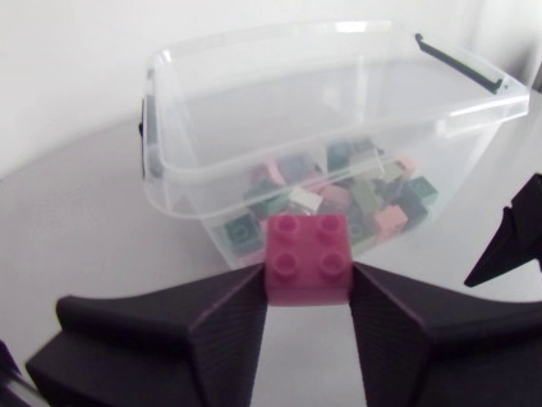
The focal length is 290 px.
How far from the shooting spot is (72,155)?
0.430 m

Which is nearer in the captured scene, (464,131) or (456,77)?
(464,131)

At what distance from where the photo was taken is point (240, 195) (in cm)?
11.5

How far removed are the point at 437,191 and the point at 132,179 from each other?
375 millimetres

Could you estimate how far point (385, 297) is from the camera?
0.064 m

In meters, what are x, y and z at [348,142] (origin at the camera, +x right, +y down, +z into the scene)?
(0.033, -0.026, 0.119)

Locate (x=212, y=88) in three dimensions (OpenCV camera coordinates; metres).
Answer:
(-0.056, -0.104, 0.249)

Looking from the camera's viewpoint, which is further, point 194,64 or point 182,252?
point 182,252

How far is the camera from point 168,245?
0.299 meters

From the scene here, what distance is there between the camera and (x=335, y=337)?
22.4 cm

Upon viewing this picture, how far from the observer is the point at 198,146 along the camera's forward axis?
281mm

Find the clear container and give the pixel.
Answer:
(187,151)

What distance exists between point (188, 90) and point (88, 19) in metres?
0.305

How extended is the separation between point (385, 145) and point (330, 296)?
0.244 feet

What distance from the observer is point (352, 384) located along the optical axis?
195 mm

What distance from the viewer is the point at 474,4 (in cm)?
52.6

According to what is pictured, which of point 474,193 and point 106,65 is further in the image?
point 106,65

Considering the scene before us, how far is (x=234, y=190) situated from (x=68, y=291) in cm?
28.8
